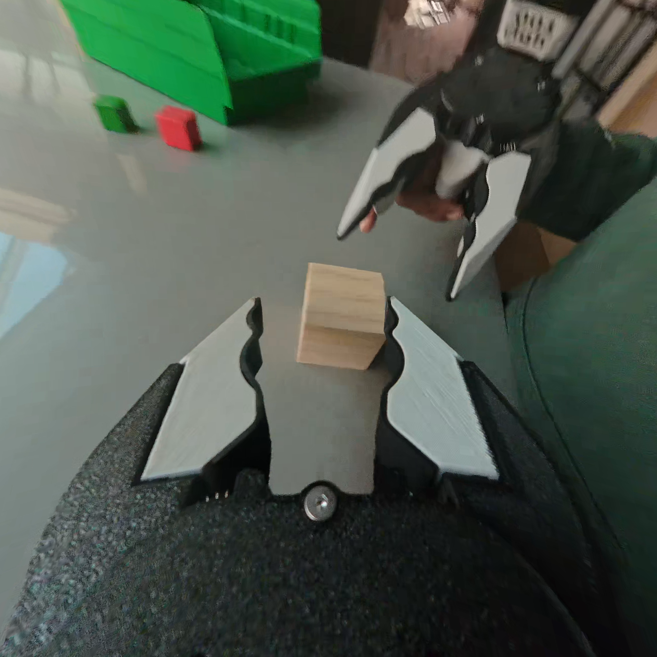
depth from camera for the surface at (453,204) From where the picture was taken, the surface at (453,204) is about 24.0 cm away.
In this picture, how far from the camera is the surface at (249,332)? The surface at (249,332) lies at roughly 10.5 cm from the camera.
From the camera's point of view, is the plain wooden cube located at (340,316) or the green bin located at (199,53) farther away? Comparing the plain wooden cube located at (340,316) and the green bin located at (199,53), the more distant object is the green bin.
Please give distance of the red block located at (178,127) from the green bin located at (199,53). The direct distance between the red block located at (178,127) and the green bin located at (199,53) works out to 8.9 cm.
